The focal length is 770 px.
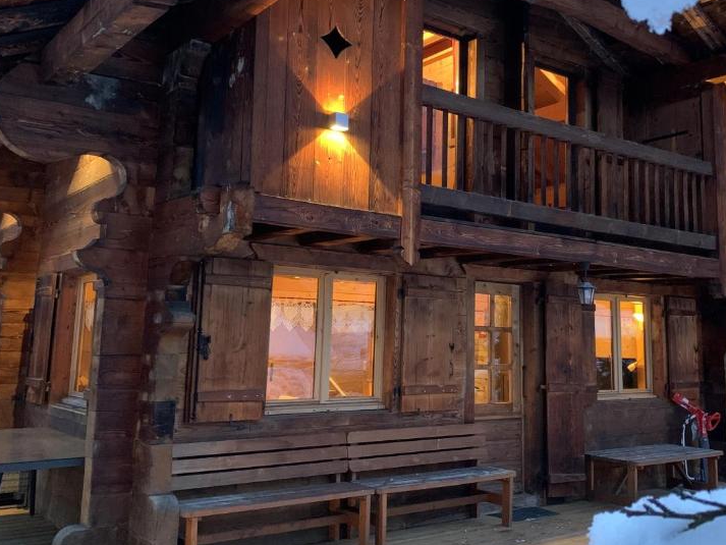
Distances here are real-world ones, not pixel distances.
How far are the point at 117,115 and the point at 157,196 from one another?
2.15ft

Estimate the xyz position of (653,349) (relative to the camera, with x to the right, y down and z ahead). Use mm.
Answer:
(3517, 941, 9211)

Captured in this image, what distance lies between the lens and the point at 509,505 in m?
6.94

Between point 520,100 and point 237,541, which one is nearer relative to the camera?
point 237,541

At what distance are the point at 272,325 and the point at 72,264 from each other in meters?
2.02

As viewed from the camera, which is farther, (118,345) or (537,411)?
(537,411)

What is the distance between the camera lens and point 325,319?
6.64m

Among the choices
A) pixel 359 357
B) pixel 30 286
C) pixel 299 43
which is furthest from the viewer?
pixel 30 286

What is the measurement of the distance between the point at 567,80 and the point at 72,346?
6.01 m

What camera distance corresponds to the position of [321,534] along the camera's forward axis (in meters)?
6.48

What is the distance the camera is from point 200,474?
5.80 metres

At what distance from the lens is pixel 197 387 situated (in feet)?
19.1

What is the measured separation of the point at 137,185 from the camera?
5.99 m

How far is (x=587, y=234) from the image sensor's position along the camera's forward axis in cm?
787

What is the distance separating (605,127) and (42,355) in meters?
6.46

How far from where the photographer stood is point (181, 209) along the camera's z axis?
18.3 ft

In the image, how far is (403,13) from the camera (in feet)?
19.9

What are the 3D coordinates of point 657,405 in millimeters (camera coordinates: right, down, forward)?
(3505, 1591, 9083)

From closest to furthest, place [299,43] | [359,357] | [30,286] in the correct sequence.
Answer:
[299,43] < [359,357] < [30,286]

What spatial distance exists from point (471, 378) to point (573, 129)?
8.39ft

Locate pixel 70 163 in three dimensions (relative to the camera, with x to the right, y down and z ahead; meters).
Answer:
(-2.91, -1.10, 7.97)

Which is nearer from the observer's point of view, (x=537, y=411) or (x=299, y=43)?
(x=299, y=43)

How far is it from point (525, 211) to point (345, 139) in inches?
70.6
